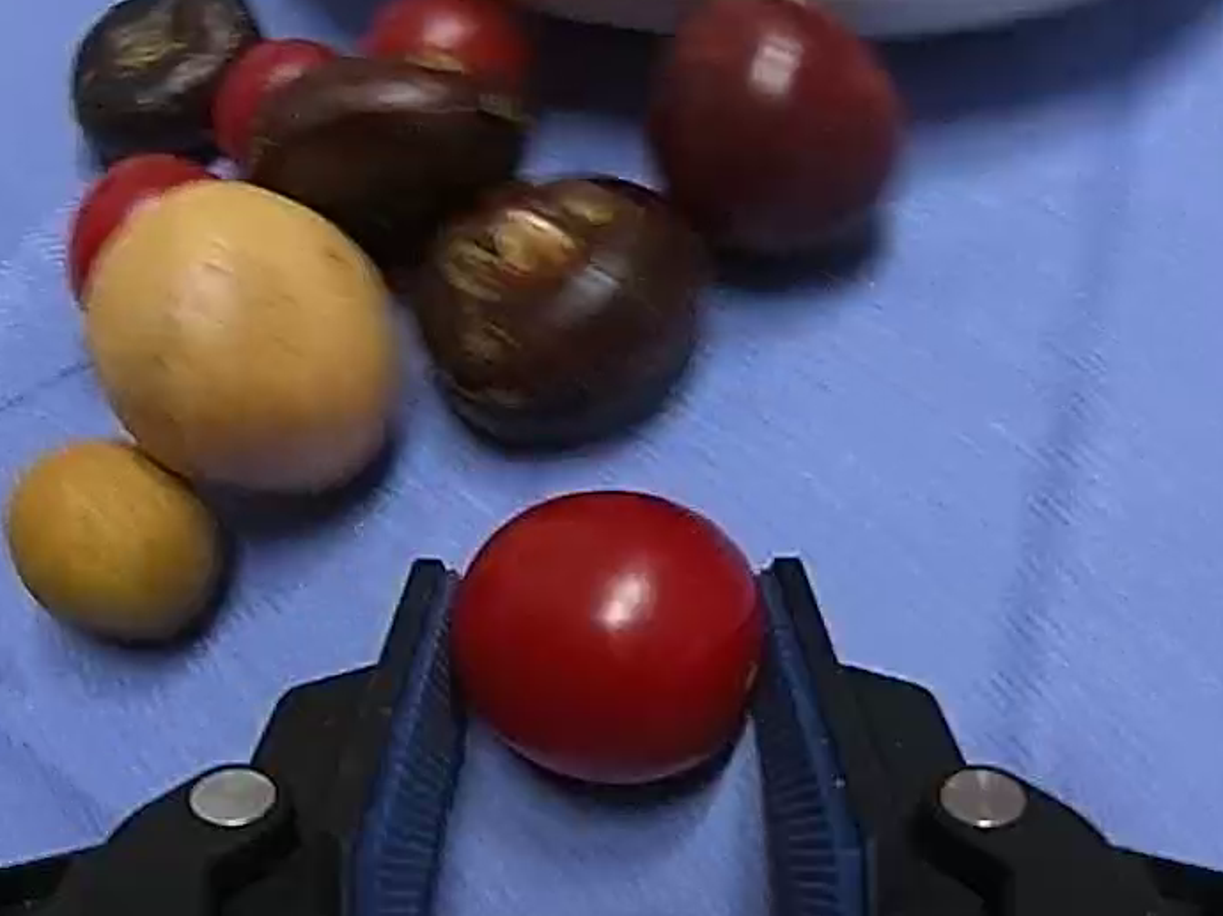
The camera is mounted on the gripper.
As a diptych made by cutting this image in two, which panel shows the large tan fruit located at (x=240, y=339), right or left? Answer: left
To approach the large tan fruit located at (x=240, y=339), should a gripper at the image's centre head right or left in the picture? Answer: left
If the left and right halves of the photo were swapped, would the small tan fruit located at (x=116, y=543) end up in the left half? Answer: no
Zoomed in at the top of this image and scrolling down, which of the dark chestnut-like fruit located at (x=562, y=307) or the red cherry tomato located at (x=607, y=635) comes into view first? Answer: the dark chestnut-like fruit
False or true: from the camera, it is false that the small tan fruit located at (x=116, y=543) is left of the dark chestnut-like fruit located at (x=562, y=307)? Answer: false
